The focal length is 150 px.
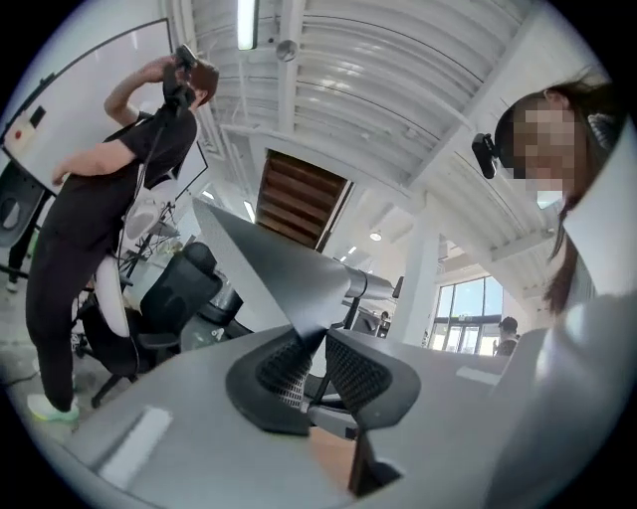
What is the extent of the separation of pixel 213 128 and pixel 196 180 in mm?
1088

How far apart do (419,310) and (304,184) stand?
2.156m

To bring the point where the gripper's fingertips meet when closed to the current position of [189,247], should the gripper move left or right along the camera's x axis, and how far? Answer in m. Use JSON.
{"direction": "left", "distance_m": 0.952}

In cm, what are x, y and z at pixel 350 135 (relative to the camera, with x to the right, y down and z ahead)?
(37.7, -132.2, 141.7)

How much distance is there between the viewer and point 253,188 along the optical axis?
2838 millimetres

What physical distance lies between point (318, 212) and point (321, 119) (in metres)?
1.277

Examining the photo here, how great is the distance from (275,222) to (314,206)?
78.1cm

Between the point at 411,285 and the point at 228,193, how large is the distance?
4.122 m

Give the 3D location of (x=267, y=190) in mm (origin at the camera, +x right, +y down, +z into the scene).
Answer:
(-826, -1035, 2307)

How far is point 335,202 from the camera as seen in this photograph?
2.137 m

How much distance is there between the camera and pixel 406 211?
1.680 m

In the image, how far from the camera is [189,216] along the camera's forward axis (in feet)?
8.380

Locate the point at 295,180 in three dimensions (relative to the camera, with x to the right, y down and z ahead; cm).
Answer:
(-34.0, -111.5, 216.0)

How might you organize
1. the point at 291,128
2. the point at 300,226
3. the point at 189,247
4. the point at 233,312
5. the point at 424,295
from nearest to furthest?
the point at 189,247
the point at 424,295
the point at 291,128
the point at 233,312
the point at 300,226

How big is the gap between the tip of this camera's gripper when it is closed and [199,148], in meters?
1.499

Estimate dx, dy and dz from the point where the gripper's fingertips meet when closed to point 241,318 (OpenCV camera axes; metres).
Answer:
(-0.947, 0.764, 1.549)

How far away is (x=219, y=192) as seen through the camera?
2981 mm

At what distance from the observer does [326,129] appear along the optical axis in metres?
1.463

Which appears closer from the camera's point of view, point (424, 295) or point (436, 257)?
point (424, 295)

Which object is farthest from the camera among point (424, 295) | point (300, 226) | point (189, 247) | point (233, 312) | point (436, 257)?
point (300, 226)

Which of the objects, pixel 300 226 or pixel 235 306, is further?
pixel 300 226

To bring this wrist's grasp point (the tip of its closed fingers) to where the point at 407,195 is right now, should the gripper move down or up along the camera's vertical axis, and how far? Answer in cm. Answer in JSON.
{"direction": "up", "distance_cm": 71.6}

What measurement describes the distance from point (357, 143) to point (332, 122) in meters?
0.368

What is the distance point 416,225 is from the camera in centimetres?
158.4

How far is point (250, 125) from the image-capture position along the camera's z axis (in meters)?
1.574

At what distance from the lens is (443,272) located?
6111 millimetres

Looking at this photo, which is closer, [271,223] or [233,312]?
[233,312]
